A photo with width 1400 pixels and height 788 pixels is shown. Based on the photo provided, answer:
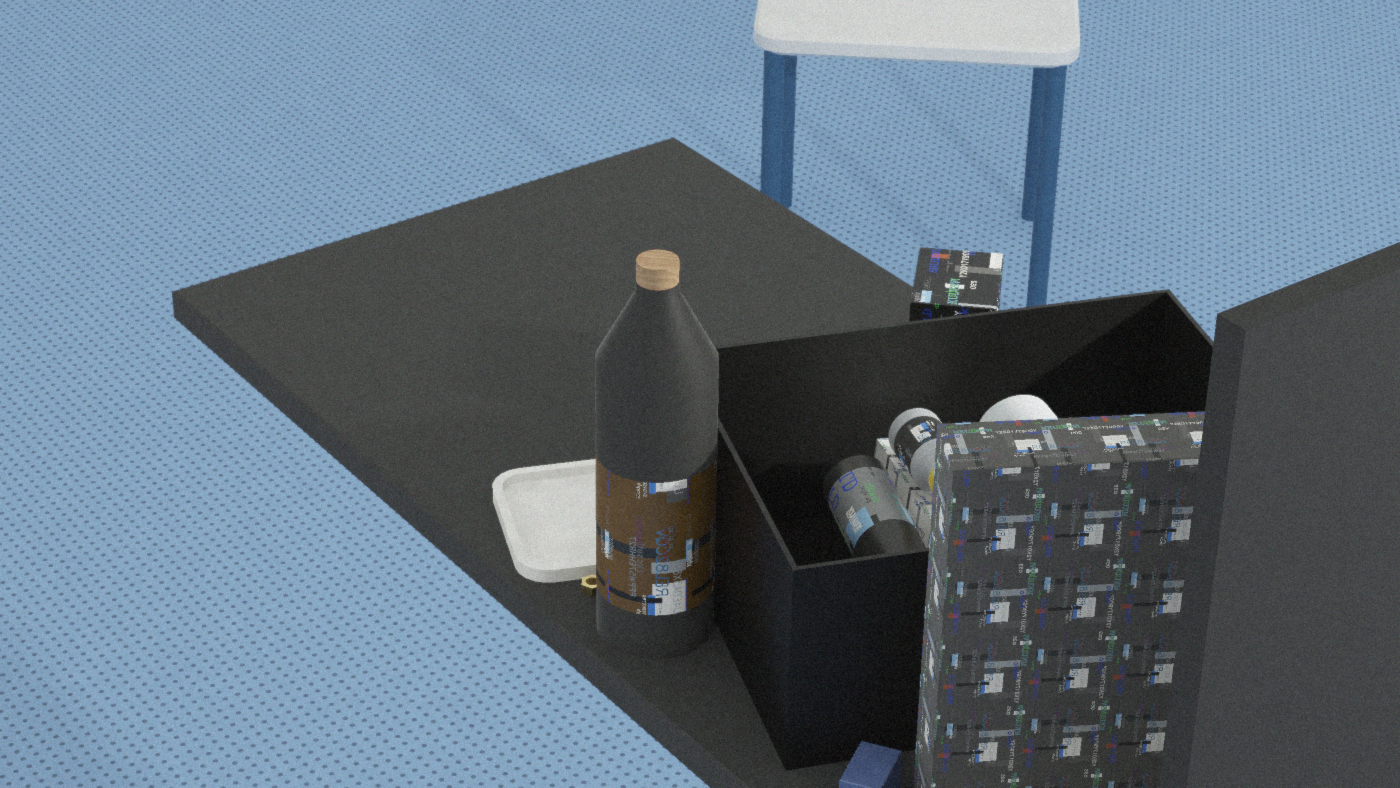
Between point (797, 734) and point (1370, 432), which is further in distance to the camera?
point (797, 734)

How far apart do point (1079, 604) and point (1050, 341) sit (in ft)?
1.404

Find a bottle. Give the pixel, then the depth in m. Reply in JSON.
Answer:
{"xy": [656, 470], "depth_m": 2.040}

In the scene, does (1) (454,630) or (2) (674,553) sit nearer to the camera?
(2) (674,553)

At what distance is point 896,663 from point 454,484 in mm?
484

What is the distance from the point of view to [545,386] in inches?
96.74

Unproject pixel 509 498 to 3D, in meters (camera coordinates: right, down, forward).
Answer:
(-0.152, 0.083, 2.302)

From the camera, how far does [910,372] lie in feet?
7.341

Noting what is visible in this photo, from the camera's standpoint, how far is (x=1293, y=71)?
489.0 centimetres

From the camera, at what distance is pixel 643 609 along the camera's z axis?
2103mm

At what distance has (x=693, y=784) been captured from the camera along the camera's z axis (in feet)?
10.609

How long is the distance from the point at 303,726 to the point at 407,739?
0.123 meters

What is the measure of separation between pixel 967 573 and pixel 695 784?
4.706 feet

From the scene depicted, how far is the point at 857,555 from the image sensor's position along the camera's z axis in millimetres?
2102

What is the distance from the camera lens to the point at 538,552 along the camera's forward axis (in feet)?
7.341

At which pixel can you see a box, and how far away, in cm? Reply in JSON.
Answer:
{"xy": [1054, 600], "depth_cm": 186.6}

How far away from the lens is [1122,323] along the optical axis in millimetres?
2268

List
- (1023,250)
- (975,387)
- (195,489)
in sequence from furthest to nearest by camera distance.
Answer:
1. (1023,250)
2. (195,489)
3. (975,387)

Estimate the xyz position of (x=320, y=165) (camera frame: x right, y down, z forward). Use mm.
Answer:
(-597, -360, 4537)
